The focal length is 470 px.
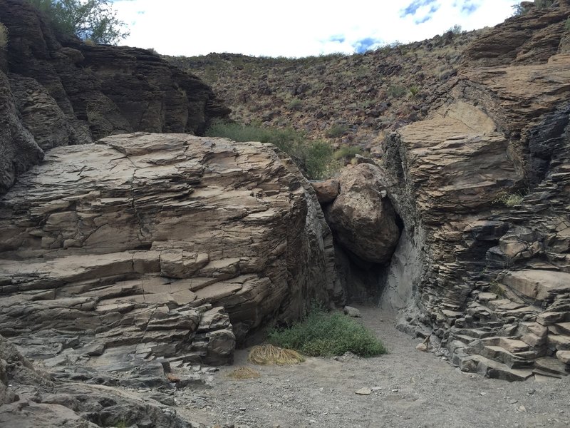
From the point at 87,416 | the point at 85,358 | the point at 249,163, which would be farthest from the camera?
the point at 249,163

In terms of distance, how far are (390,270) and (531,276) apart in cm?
642

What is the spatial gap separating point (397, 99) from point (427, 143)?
1746 centimetres

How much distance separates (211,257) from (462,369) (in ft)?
18.5

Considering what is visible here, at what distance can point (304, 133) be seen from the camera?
2811 centimetres

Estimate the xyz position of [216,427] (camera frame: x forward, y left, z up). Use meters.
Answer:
(5.51, 0.81, -2.53)

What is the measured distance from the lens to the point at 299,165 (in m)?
20.4

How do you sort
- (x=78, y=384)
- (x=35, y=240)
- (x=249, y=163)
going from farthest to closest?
(x=249, y=163) > (x=35, y=240) > (x=78, y=384)

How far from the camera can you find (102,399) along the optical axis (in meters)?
4.57

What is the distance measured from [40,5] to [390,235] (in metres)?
16.4

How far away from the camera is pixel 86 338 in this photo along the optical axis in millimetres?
8320

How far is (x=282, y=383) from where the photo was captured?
7.91 metres

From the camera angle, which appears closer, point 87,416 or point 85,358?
point 87,416

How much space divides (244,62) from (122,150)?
32646 millimetres

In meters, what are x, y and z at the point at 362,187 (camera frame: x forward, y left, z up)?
(15.55, -2.58, 0.89)

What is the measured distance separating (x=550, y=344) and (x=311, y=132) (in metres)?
22.1

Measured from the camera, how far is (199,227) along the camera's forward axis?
1056 cm

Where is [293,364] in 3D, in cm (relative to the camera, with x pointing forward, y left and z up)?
(920, -16, -298)

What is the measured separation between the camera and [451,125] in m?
13.2

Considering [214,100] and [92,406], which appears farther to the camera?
[214,100]

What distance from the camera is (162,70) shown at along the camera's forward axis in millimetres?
20312

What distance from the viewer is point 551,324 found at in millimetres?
8500

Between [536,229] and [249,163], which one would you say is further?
[249,163]
